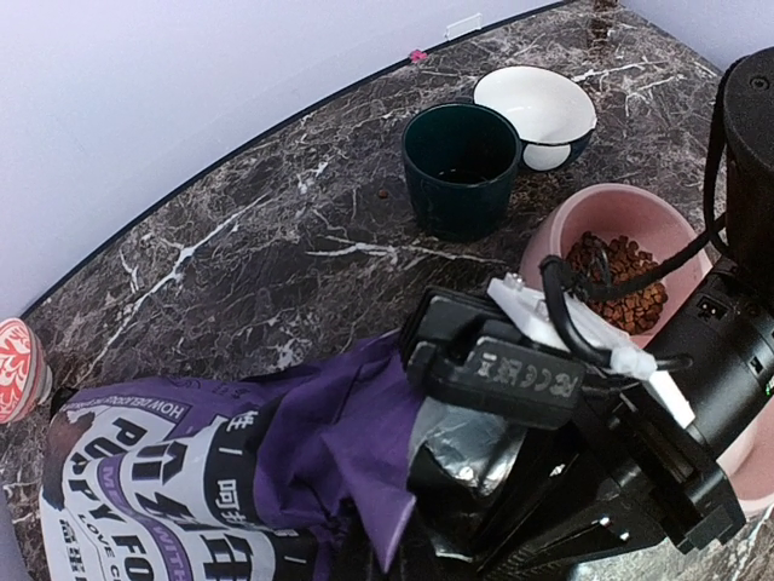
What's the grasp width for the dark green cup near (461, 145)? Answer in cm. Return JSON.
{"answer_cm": 7.8}
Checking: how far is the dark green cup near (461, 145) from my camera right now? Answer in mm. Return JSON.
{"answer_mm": 332}
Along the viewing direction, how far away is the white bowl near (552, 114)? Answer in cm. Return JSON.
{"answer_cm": 35.5}
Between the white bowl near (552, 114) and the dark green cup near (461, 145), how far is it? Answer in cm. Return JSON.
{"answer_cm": 11.4}
